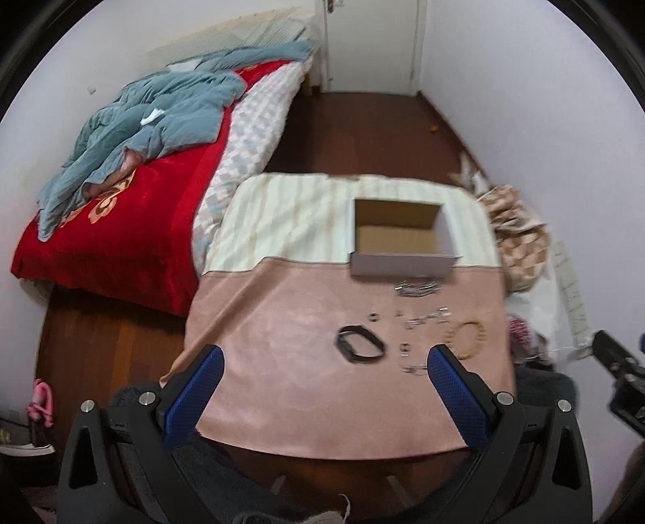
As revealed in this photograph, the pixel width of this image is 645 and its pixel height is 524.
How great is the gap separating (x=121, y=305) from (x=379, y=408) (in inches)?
46.29

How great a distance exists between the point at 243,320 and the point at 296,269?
0.419 feet

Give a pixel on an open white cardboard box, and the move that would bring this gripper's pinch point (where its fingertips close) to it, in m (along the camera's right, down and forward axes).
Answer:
(401,238), offset (0.149, -0.102, 0.326)

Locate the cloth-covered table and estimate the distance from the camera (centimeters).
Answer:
(282,363), 35.4 centimeters

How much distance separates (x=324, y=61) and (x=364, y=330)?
2.347 m

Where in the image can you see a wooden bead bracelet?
[465,337]

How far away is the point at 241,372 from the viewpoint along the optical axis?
1.138 ft

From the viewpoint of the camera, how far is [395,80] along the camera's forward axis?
1735 millimetres

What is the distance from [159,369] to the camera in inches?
29.20

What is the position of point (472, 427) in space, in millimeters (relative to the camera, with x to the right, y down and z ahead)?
(53, 56, 64)

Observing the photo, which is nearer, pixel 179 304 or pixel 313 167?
pixel 179 304

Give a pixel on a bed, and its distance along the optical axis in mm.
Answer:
(133, 210), 468 mm

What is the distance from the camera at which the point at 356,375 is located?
13.44 inches

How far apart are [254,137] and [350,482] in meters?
1.115

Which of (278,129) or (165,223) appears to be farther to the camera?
(278,129)

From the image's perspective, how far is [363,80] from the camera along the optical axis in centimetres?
178.2

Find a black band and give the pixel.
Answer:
(361, 345)

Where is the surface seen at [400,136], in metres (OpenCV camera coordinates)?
(0.515, -0.923, 1.429)

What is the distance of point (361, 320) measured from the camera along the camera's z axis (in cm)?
38.4

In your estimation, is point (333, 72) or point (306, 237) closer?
point (306, 237)

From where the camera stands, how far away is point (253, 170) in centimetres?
61.0

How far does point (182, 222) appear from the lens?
0.444m
